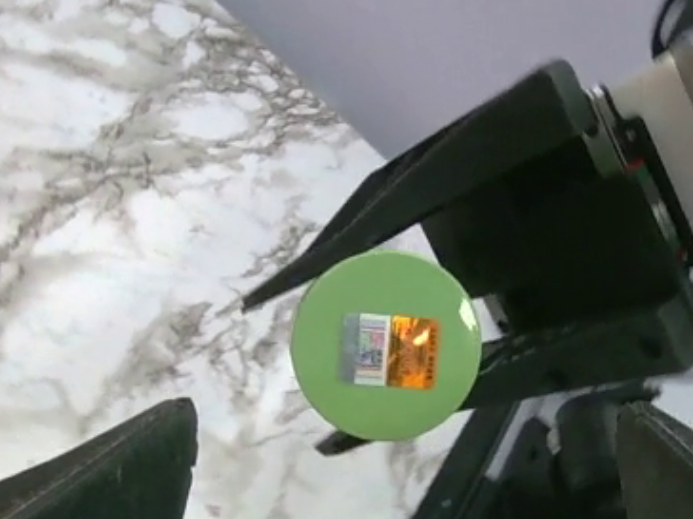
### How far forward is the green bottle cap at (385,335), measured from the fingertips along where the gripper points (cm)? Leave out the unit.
4.0

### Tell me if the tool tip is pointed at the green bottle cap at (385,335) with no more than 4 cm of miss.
yes

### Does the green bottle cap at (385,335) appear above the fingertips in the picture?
yes

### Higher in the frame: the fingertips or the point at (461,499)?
the fingertips

